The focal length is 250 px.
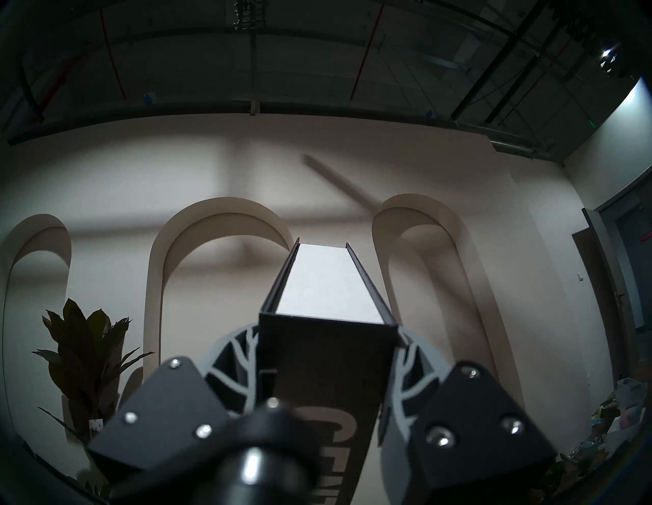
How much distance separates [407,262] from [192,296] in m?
1.431

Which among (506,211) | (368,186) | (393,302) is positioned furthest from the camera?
(506,211)

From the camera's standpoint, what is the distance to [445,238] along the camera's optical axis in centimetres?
191.1

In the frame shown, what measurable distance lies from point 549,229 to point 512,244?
1.082 metres

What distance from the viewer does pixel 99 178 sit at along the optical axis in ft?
4.474

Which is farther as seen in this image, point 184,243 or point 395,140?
point 395,140

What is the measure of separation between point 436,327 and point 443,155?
145.4 centimetres

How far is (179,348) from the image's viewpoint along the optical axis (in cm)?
127.1

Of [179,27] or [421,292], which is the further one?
[179,27]

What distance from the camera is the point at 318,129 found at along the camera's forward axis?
187.9 cm

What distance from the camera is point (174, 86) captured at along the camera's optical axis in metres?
2.954

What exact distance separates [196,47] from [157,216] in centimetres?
270.0

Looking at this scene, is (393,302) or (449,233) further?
(449,233)

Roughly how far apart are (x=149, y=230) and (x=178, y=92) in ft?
9.590

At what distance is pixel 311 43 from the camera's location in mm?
2872

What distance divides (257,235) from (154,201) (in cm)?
65.3

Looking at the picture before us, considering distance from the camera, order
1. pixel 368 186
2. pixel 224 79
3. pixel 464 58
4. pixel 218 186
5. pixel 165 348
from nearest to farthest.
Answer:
pixel 165 348 < pixel 218 186 < pixel 368 186 < pixel 224 79 < pixel 464 58

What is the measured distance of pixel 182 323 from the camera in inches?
52.26

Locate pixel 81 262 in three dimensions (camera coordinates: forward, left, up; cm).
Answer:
(114.6, 132.3, -5.1)

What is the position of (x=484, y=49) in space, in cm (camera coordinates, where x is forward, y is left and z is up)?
(304.7, -246.9, 312.6)

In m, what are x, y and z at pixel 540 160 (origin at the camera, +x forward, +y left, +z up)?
(2.847, -2.944, 1.256)

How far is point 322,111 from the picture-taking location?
6.569 feet

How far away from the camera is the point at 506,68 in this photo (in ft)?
10.167
